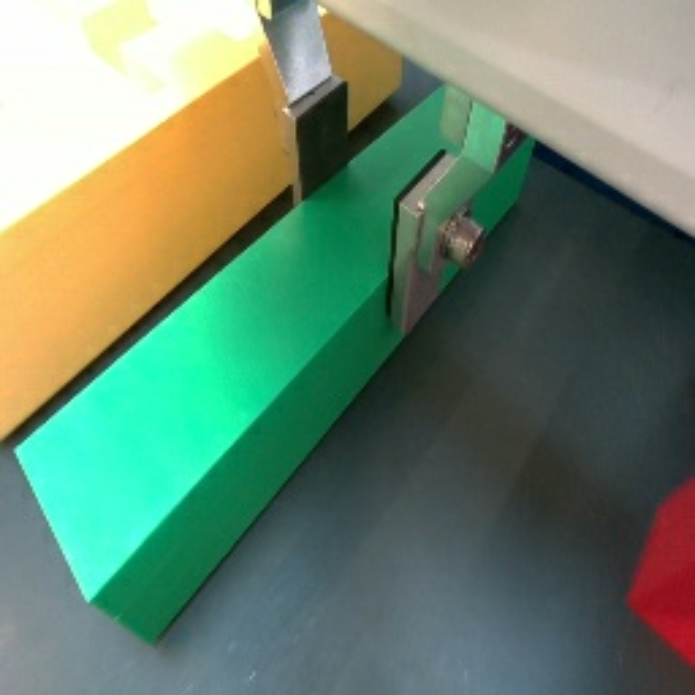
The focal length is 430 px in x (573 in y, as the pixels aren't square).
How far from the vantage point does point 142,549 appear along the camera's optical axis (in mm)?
102

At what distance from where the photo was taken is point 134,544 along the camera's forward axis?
10.1 cm

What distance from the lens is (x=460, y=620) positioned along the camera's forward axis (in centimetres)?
11.9

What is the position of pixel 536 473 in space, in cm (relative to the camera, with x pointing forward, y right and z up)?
(13.9, 6.5, -3.1)

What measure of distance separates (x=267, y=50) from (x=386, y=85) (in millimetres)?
115

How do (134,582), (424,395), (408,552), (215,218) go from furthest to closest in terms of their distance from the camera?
(215,218), (424,395), (408,552), (134,582)

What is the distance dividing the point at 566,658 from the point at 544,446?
0.05 meters

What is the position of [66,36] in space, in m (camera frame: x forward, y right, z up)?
(0.183, -0.119, 0.101)

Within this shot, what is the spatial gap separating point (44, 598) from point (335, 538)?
85 millimetres

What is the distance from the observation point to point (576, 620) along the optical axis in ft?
0.39

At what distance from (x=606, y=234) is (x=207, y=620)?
0.659ft

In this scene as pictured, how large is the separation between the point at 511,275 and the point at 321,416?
9.6cm

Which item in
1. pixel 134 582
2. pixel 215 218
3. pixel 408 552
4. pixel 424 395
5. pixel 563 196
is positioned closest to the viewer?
pixel 134 582

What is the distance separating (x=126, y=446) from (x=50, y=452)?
0.064 feet

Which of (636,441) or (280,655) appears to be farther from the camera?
(636,441)

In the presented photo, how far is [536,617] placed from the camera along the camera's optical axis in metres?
0.12

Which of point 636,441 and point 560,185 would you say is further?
point 560,185

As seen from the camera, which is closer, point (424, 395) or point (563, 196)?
point (424, 395)

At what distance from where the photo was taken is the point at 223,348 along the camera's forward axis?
127mm

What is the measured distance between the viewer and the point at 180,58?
15.9 centimetres

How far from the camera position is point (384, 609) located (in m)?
0.12

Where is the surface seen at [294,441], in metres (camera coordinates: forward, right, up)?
(0.141, -0.015, -0.023)

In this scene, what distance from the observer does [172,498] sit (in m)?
0.11
